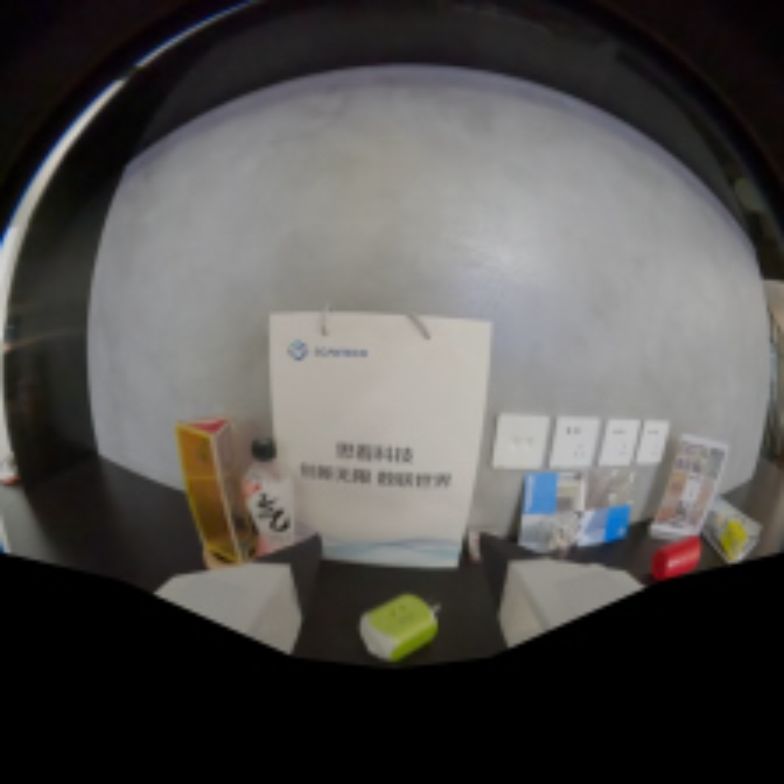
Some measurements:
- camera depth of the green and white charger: 0.249m
